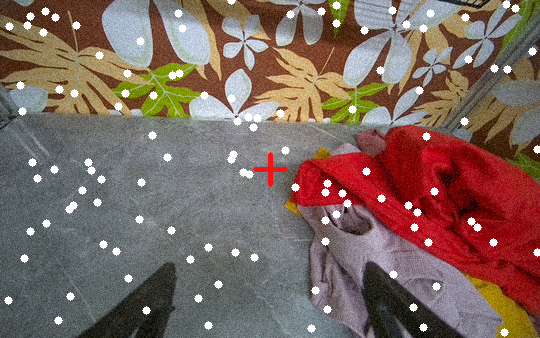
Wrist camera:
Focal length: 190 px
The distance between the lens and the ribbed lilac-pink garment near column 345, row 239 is 21 cm.
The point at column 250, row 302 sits 22 cm from the camera.
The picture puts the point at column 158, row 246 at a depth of 25 cm.
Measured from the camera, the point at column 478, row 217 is 20 cm away.
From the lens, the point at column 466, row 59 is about 52 cm away.
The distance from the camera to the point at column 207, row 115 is 49 cm.
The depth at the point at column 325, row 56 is 44 cm.
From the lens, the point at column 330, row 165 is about 25 cm away.
